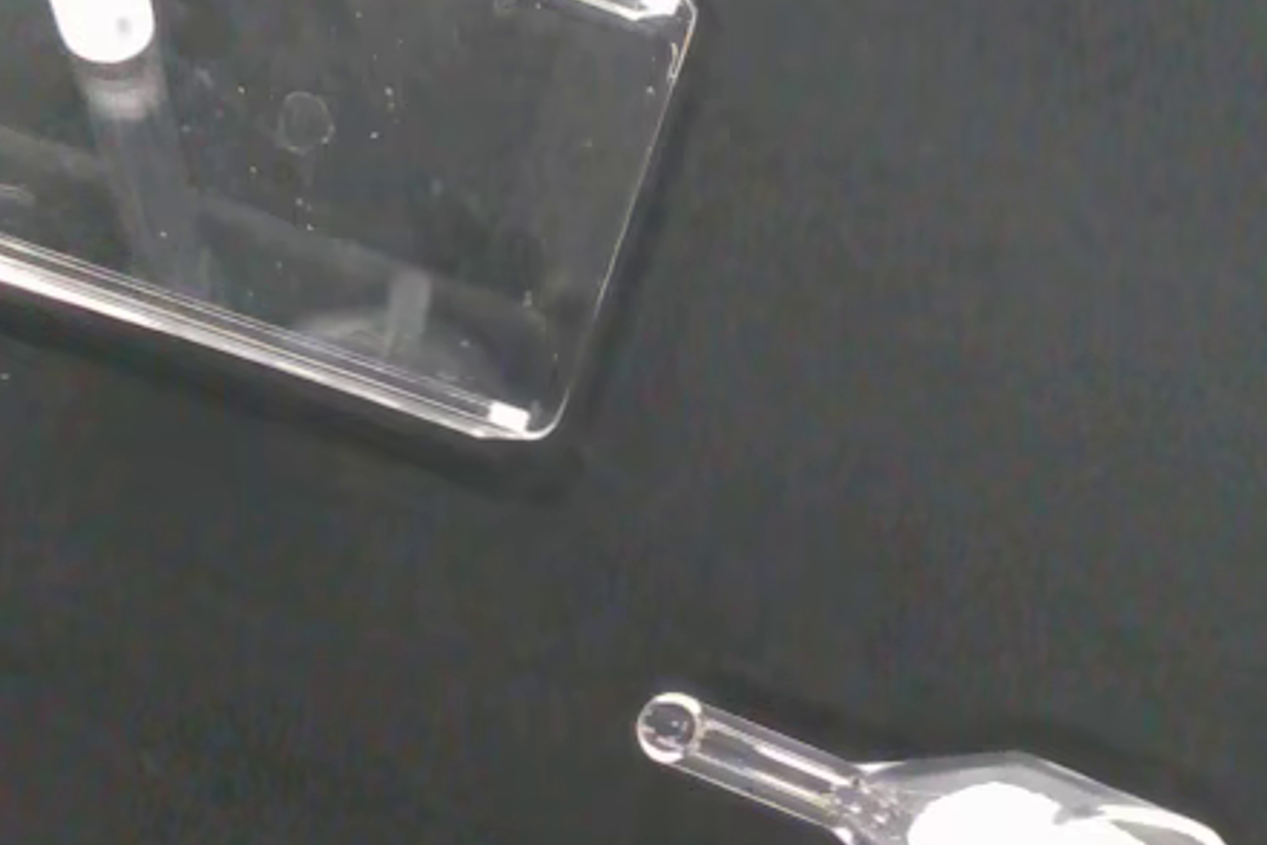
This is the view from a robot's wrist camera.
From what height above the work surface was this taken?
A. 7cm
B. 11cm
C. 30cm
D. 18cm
C.

